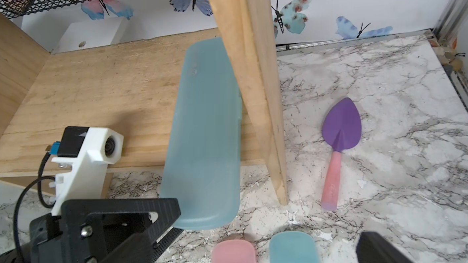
Does a 3 centimeters opening suffice to grasp the labelled teal case at [200, 178] across its width?
=> nope
I'd like the real length of the labelled teal case at [200, 178], please. I need it in cm. Roughly is fine.
=> 21 centimeters
Depth of the labelled teal case at [200, 178] from the viewer in cm? Roughly is fine.
=> 20 centimeters
In this picture, how far from the camera is the purple trowel in cm? Roughly is fine.
=> 45 centimeters
So how far is the labelled teal case at [200, 178] from the pink case at [234, 261] in cm? Roughly is fine.
=> 24 centimeters
